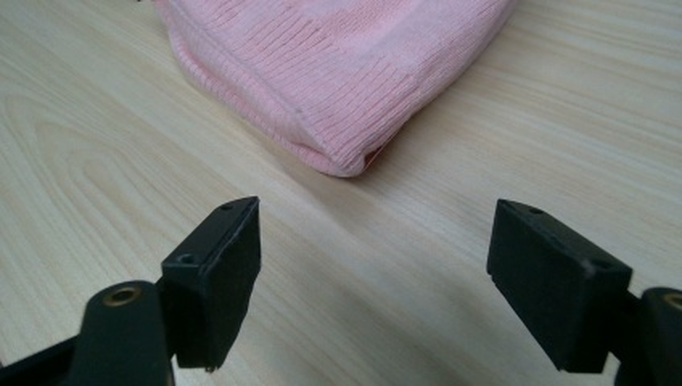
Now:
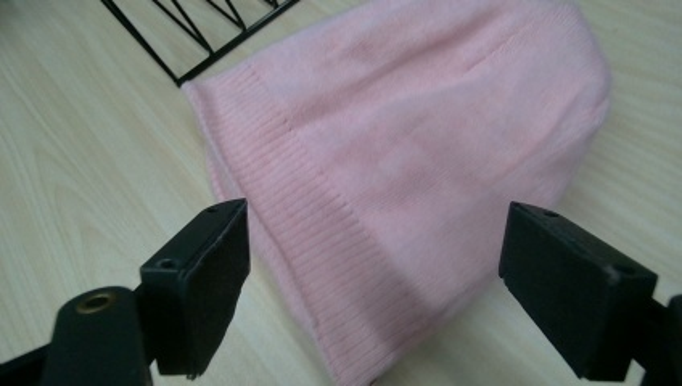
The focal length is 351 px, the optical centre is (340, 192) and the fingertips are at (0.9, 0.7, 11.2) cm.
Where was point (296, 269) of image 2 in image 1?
[275, 84]
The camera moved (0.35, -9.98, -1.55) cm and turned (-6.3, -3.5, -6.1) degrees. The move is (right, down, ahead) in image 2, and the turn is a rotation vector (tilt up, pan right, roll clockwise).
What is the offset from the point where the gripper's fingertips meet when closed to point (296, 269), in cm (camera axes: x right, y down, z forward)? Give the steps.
In image 1: (275, 84)
Lens distortion: small
Without the rotation = (275, 84) rotated by (6.3, 3.5, 6.1) degrees = (309, 36)
Parallax in y = 36 - 269 = -233 px
Pixels from centre = 36 - 192 = -156 px
Depth = (focal length * move down - pixels from centre * move ahead) / parallax = (351 * (-9.98) - (-156) * (-1.55)) / (-233) = (-3502.98 - 241.8) / (-233) = -3744.78 / (-233) = 16.1 cm
Right of the camera = (x - centre x) * depth / focal length = (296 - 340) * 16.1 / 351 = -2.0 cm
Down from the camera = (y - centre y) * depth / focal length = (269 - 192) * 16.1 / 351 = 3.5 cm
From the fingertips = (right, down, depth) - fingertips = (-2.0, 3.5, 16.1) - (0.9, 0.7, 11.2) = (-2.9, 2.8, 4.9) cm
Between the fingers? no
